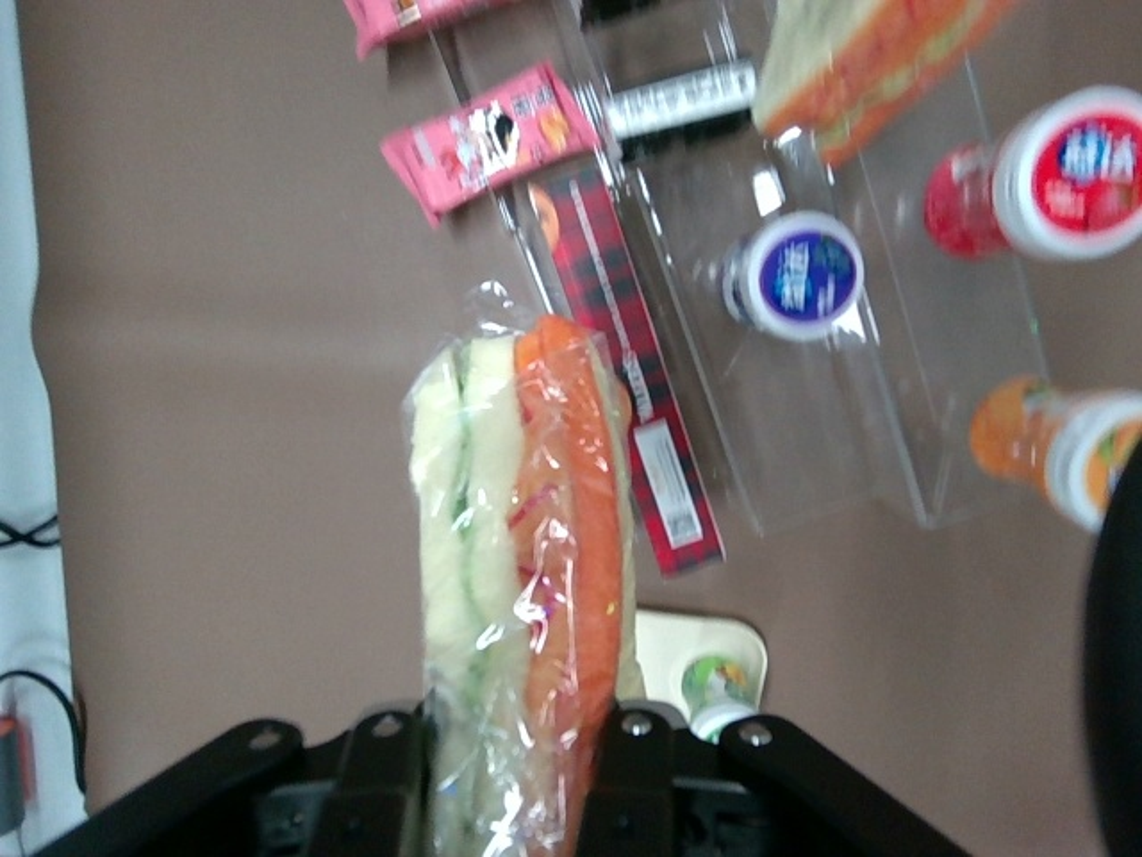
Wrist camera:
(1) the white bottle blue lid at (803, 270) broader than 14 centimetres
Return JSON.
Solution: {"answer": false}
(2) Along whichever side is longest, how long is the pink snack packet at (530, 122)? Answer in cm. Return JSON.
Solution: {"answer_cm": 11.5}
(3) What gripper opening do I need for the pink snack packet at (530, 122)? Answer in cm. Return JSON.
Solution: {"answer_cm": 4.9}
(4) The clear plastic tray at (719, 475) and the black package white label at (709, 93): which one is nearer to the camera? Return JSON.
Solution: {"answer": "black package white label"}
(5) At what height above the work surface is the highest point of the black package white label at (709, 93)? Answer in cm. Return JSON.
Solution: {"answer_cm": 14.4}
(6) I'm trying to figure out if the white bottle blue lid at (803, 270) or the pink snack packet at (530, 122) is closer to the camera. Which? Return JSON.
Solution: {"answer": "white bottle blue lid"}
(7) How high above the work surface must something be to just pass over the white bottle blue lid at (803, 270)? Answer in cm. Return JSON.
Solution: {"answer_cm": 17.1}
